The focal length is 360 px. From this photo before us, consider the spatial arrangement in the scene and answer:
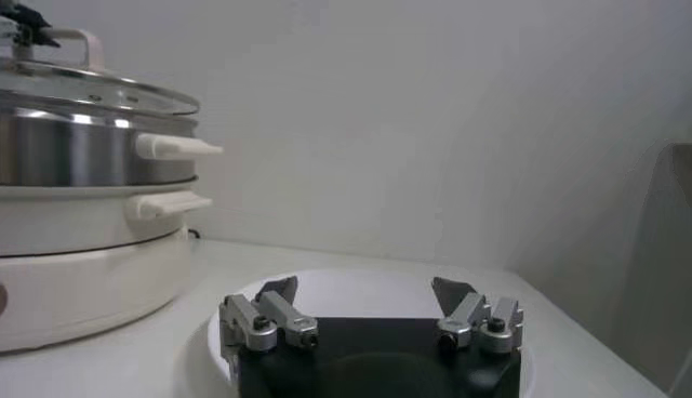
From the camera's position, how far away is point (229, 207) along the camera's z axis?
2.380 ft

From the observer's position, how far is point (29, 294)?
0.975ft

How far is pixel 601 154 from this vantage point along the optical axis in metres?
0.653

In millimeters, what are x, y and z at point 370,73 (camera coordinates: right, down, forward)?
(38, -241, 663)

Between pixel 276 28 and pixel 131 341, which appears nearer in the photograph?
pixel 131 341

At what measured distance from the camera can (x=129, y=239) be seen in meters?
0.347

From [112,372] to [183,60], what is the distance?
589mm

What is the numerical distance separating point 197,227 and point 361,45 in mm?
483

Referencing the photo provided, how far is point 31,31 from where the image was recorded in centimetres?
36.6

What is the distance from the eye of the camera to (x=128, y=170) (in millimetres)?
330

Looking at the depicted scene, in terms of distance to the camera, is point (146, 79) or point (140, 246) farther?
point (146, 79)

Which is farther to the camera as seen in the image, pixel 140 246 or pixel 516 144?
pixel 516 144

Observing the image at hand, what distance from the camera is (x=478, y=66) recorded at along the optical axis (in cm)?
64.5

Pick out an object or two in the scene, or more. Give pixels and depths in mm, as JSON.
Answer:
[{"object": "steamer", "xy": [82, 204], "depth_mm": 309}]

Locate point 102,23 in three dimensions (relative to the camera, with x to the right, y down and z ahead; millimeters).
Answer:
(-483, -350, 692)

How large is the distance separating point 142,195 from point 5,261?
0.110 meters

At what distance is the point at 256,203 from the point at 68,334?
42.2cm

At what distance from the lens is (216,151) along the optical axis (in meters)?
0.392
